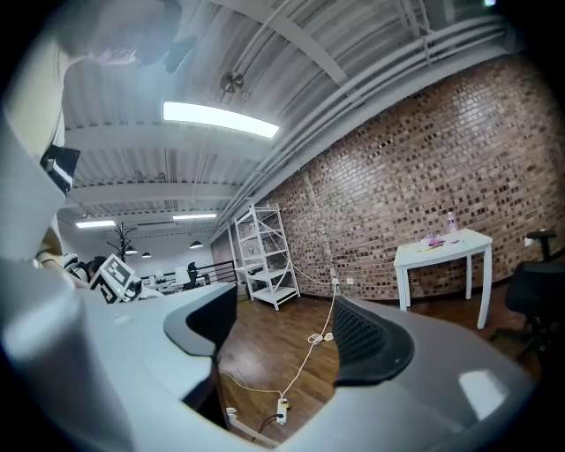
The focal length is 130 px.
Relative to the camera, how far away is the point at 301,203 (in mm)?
2319

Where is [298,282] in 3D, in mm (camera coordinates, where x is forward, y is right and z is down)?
(2478, 305, 1221)

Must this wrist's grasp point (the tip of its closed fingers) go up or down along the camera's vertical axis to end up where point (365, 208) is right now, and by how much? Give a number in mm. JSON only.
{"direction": "up", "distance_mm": 207}

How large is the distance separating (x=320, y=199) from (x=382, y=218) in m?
0.947

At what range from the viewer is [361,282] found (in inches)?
61.98

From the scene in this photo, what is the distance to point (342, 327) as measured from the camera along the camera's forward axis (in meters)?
0.068

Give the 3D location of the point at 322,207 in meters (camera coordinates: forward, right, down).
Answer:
(2.000, 0.605, -0.216)

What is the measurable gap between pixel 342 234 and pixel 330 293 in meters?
1.004

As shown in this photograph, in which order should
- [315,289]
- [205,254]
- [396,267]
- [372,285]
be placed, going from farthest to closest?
[205,254], [315,289], [372,285], [396,267]

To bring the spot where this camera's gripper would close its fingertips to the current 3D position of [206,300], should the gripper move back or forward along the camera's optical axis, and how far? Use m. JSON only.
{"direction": "back", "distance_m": 0.047}

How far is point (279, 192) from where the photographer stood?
2.758 metres

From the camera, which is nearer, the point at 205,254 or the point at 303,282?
the point at 303,282

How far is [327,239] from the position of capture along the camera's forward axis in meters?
1.977

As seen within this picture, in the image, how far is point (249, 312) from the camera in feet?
7.171

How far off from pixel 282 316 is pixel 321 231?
1487 millimetres

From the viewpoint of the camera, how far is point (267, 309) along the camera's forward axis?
86.22 inches

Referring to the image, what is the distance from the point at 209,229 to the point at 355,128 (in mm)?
5426

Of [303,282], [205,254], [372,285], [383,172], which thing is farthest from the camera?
[205,254]

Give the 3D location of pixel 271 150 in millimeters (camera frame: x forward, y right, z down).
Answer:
(2420, -232, -1376)

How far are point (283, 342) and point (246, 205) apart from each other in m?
3.516

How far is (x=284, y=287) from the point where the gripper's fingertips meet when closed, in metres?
2.974

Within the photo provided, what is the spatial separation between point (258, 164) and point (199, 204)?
253.3 cm

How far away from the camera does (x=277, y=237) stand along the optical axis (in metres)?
2.890

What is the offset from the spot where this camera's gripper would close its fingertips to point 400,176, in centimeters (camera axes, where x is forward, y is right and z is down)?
(106.2, 131.6, -55.6)

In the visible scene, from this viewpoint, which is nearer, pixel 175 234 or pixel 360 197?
pixel 360 197

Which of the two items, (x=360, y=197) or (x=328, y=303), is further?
(x=328, y=303)

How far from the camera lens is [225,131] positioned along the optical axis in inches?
70.71
